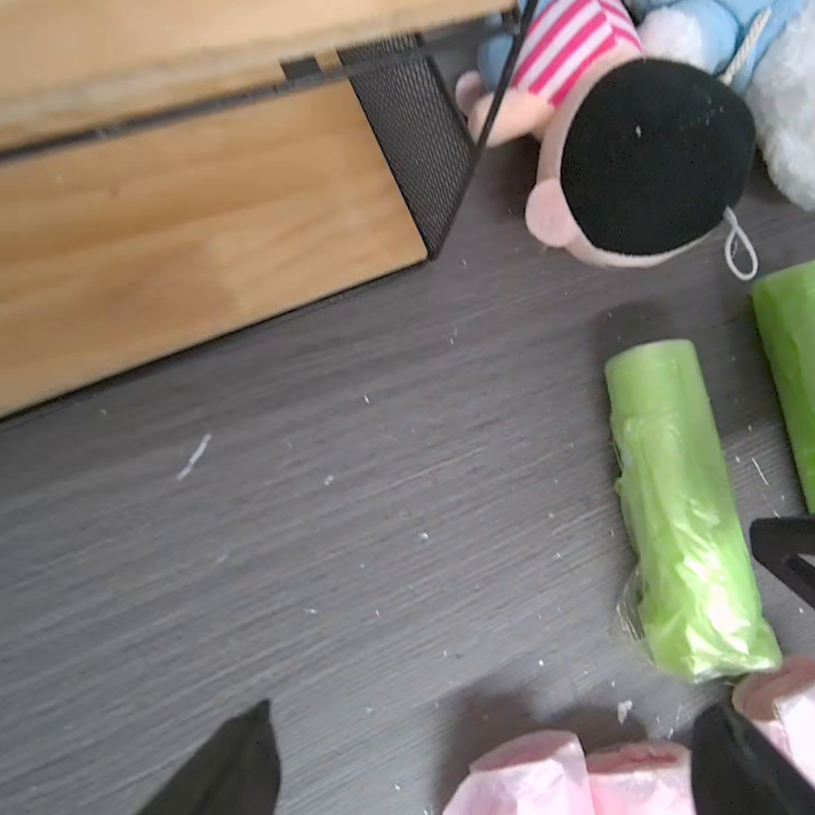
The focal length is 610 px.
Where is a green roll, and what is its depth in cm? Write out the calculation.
Location: (708, 637)
Edges: (627, 528), (734, 499)
Span in the image = √((734 - 627)² + (528 - 499)²) = 111 px
Physical span ≈ 5.2 cm
Distance = focal length × physical span / span in the image = 610 × 5.2 / 111 = 28.6 cm
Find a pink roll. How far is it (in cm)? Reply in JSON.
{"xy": [520, 811], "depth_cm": 24.5}
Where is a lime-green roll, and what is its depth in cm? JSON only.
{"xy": [812, 295], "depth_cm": 34.8}
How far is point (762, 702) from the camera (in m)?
0.306
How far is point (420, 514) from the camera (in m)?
0.306
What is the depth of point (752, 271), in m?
0.401
